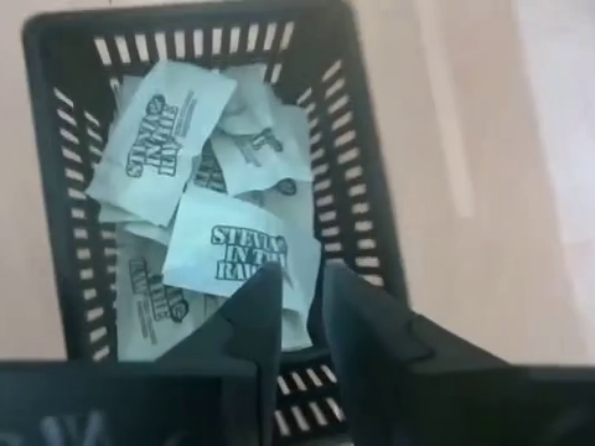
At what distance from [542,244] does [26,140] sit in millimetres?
259

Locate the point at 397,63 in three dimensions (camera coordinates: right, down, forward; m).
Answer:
(0.051, -0.083, 0.211)

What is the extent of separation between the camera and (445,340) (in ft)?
0.223

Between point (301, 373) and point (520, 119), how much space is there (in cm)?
17.8

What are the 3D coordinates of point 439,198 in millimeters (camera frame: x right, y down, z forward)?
(72, -12, 211)

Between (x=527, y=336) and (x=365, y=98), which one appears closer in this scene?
(x=365, y=98)

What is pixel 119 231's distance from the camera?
13.8cm

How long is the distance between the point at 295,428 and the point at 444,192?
13.7cm

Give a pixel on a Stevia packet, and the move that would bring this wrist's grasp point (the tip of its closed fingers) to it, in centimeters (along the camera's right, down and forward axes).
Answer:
(227, 258), offset (-2.5, -0.6, 2.4)

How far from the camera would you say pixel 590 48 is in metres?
0.243

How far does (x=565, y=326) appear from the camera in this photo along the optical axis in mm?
224

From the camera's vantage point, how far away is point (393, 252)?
0.143m

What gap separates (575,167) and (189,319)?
0.731ft

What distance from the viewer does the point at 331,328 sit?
9.7 cm

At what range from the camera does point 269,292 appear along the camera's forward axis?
85 millimetres

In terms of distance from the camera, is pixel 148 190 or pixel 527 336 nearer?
pixel 148 190

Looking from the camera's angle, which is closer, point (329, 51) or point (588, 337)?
point (329, 51)

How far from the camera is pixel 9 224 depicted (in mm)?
158
